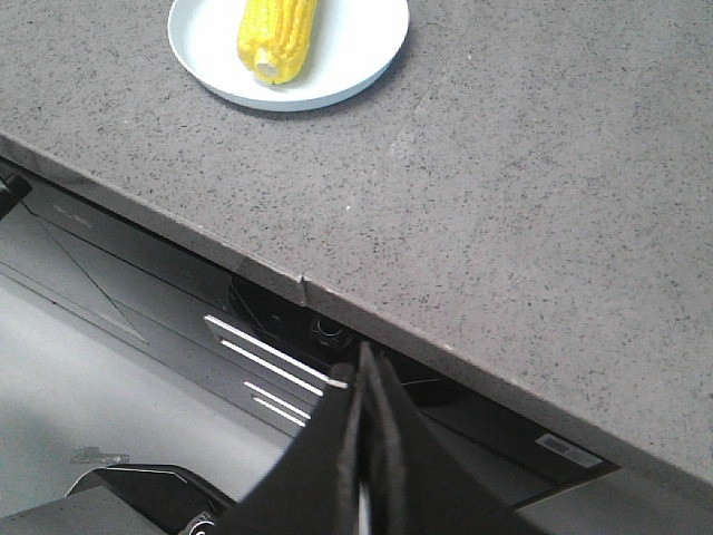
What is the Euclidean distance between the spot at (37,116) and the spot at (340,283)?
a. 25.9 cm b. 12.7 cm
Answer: a. 25.9 cm
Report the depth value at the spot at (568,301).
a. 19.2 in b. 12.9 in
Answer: b. 12.9 in
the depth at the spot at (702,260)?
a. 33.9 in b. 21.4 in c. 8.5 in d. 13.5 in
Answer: d. 13.5 in
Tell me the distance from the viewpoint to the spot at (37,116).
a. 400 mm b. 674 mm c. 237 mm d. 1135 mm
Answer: a. 400 mm
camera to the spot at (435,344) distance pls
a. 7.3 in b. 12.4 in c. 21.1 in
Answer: b. 12.4 in
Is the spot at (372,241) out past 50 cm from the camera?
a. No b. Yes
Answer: a. No
